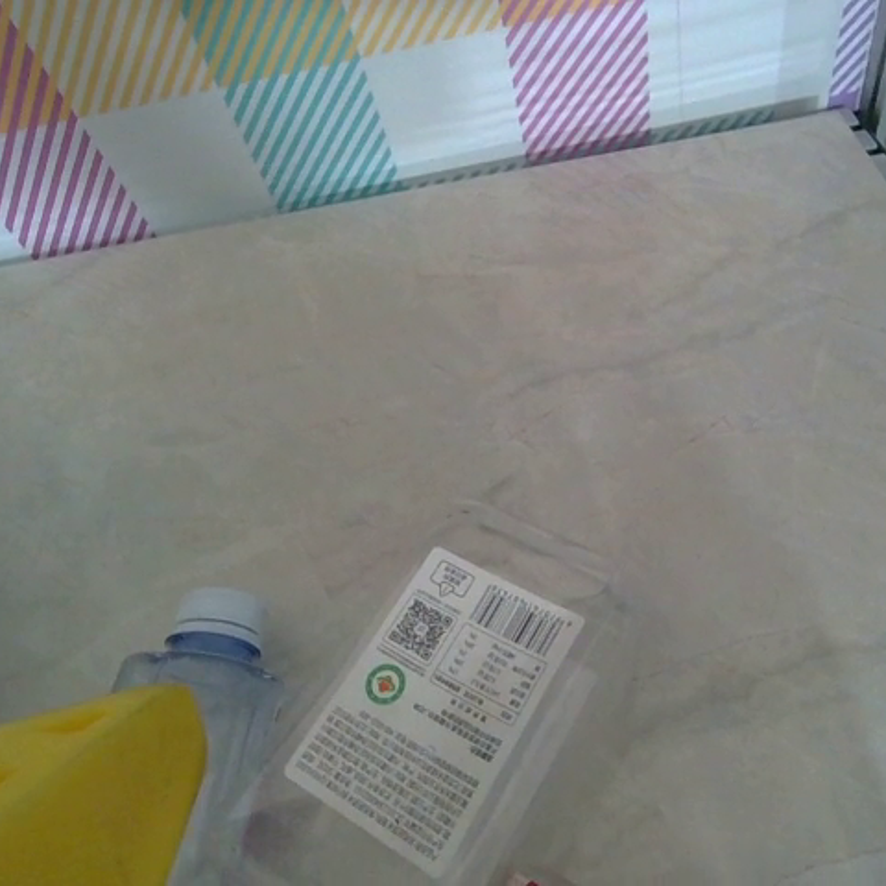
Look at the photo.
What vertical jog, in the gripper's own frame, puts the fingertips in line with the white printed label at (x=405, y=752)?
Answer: Down by 106 mm
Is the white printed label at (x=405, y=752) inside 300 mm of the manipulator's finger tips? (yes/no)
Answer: Yes
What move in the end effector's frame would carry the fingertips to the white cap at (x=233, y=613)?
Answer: Left by 118 mm; down by 99 mm; forward by 141 mm
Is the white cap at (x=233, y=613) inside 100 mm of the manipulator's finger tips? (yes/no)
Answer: No
